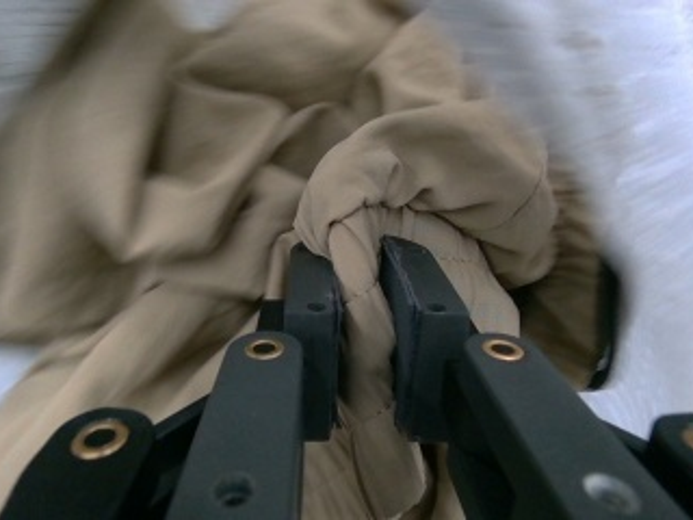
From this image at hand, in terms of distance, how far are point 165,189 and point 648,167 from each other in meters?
0.30

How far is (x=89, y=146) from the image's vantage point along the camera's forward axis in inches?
5.02

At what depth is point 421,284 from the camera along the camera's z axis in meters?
0.09

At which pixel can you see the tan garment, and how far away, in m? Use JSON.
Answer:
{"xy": [421, 172], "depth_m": 0.110}

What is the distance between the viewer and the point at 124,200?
0.12 meters

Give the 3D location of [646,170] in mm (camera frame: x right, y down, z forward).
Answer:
(186, -56, 304)

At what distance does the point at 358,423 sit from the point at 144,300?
0.246ft

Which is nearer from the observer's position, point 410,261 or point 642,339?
point 410,261

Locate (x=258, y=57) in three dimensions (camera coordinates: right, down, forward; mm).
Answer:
(-26, -60, 138)

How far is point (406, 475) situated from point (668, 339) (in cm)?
20.0

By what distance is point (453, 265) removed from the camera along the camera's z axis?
12.0 cm

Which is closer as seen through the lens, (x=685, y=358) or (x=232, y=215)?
(x=232, y=215)

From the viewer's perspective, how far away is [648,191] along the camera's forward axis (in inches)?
11.56

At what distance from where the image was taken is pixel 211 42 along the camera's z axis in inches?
5.49

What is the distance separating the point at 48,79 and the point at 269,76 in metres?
0.07

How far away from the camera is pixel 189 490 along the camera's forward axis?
0.152 ft

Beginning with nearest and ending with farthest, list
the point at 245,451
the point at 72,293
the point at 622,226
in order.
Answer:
the point at 245,451, the point at 72,293, the point at 622,226

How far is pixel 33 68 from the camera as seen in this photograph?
142mm
